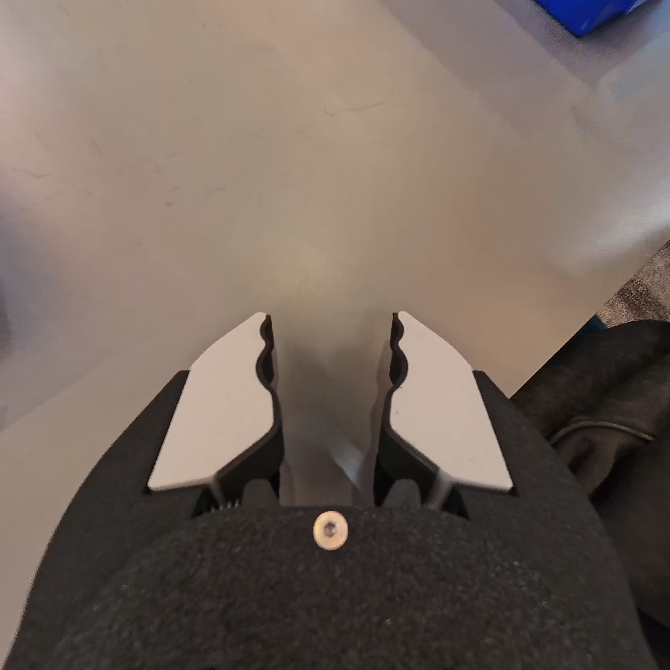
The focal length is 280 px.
Input: How far would I have to move to get from the point at [139, 292] to the point at [275, 146] in a straight line?
a) 240 millimetres
b) 123 millimetres
c) 915 millimetres
d) 469 millimetres
Output: b) 123 millimetres
Input: Tell me the distance between the point at [19, 305] and the point at [171, 152].
a) 54 millimetres
b) 119 millimetres
c) 36 millimetres
d) 80 millimetres
Output: b) 119 millimetres
Input: At what distance from the camera does the point at [609, 448] appear?
a) 98 millimetres
b) 196 millimetres
Output: b) 196 millimetres
Input: How far away does the point at [19, 305] sit from the point where this was shot?
a) 144 millimetres
b) 93 millimetres
Output: a) 144 millimetres
Input: The point at [586, 463] and the point at [139, 292]: which of them is farther from the lens?
a) the point at [586, 463]
b) the point at [139, 292]
Output: a) the point at [586, 463]
